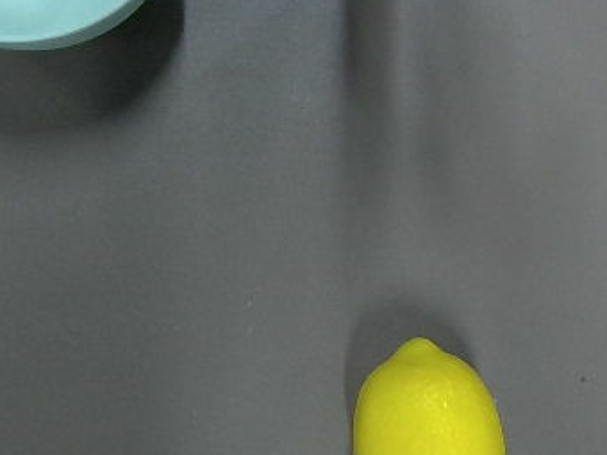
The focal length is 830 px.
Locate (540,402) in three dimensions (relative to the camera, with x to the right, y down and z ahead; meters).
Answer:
(0.114, 0.085, 0.389)

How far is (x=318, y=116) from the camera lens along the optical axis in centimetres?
40.4

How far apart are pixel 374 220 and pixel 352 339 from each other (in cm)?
5.8

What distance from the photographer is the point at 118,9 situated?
0.349 m

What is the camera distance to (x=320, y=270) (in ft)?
1.292

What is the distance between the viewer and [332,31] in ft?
1.346

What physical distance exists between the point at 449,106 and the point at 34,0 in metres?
0.201

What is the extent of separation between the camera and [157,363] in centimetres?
38.6

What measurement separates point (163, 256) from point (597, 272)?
21.1 cm

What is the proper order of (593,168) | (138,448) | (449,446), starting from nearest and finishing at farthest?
1. (449,446)
2. (138,448)
3. (593,168)

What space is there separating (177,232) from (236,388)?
0.253 ft

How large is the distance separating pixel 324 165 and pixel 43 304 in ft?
0.467

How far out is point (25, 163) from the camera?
0.396m

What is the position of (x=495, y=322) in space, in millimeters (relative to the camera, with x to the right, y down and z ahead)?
(93, 46, 393)

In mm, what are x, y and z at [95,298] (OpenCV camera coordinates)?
(-94, 33, 389)

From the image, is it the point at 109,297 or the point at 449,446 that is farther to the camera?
the point at 109,297

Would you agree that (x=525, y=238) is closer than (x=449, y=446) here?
No

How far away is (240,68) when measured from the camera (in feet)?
1.332

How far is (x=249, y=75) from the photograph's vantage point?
40.6 centimetres

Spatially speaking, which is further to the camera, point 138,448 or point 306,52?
point 306,52

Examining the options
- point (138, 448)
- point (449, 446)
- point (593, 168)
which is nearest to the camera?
point (449, 446)

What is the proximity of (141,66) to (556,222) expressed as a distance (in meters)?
0.215

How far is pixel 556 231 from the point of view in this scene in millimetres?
400
